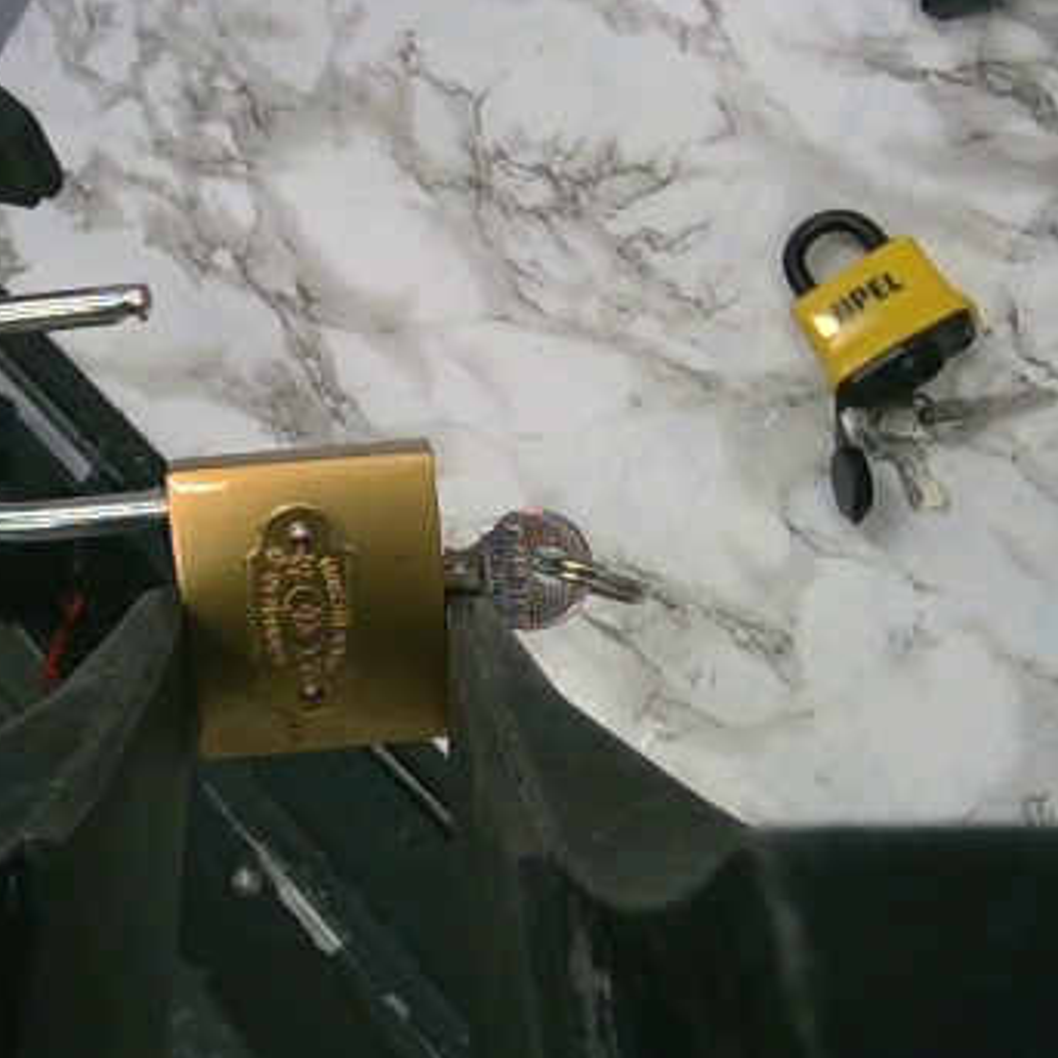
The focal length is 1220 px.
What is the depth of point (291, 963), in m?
0.480
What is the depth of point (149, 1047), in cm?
11.1
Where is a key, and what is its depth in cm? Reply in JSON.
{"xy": [532, 562], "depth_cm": 14.5}
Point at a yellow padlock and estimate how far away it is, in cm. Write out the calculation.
Pixel: (886, 319)
Edges: (807, 332), (935, 271)
Apparent size = √((935 - 807)² + (332 - 271)²) = 142 px
Real size ≈ 4.2 cm
Depth = focal length · real size / apparent size = 1220 · 4.2 / 142 = 36.1 cm
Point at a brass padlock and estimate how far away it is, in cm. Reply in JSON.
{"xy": [313, 572], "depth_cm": 13.9}
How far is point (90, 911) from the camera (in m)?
0.089
